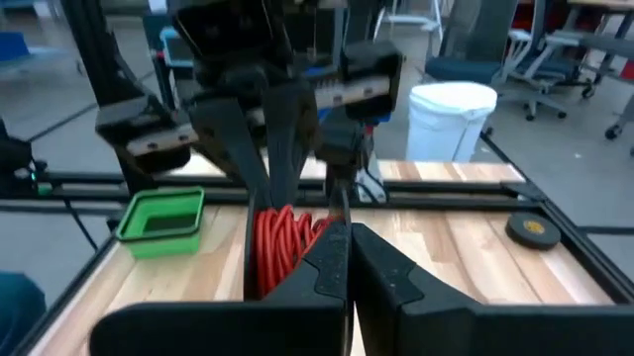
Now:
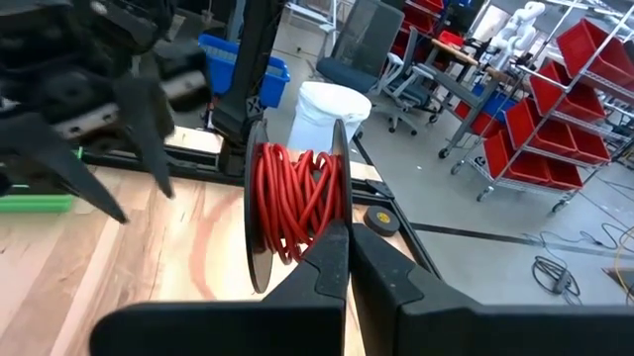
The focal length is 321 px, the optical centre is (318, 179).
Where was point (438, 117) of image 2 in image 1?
[595, 89]
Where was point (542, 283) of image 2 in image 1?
out of view
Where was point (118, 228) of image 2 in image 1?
[236, 266]
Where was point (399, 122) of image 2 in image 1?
[539, 106]
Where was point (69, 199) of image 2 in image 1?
[196, 242]
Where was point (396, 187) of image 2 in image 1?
[550, 186]
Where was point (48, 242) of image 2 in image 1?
[181, 282]
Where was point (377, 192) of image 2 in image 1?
[520, 195]
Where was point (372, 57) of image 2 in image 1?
[491, 42]
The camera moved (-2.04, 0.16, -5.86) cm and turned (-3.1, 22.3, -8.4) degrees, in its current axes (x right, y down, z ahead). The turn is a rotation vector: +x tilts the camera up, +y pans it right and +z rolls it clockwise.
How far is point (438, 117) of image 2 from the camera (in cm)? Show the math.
Match in image 1: (595, 89)
Lens distortion: small
Corrected for the turn = (595, 89) rotated by (3.1, -22.3, 8.4) degrees = (436, 116)
Parallax in x = 436 − 438 = -2 px, too small to triangulate
Estimated depth ≈ 445.8 cm
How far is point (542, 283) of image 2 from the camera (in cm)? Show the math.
Match in image 1: out of view, so can't triangulate
Estimated depth ≈ 216.5 cm
